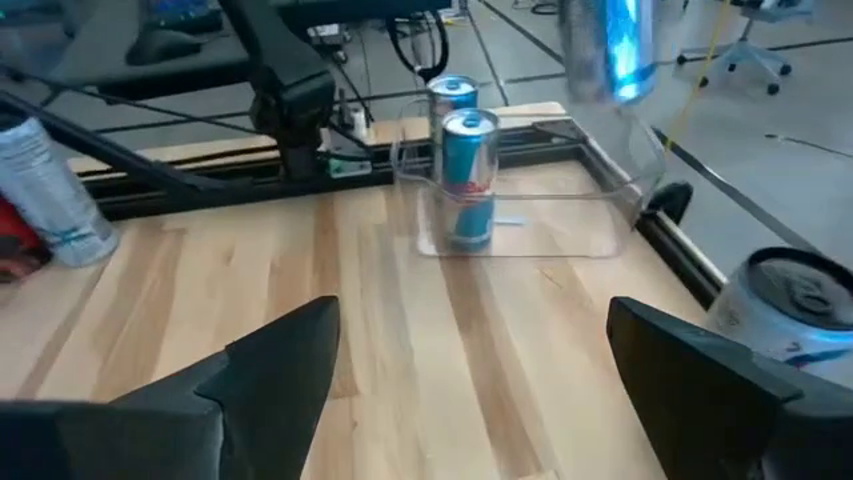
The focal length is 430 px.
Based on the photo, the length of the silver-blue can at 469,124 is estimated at 14.1 cm.
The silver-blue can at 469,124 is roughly 4.9 cm across.
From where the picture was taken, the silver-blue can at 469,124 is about 38.7 cm away.
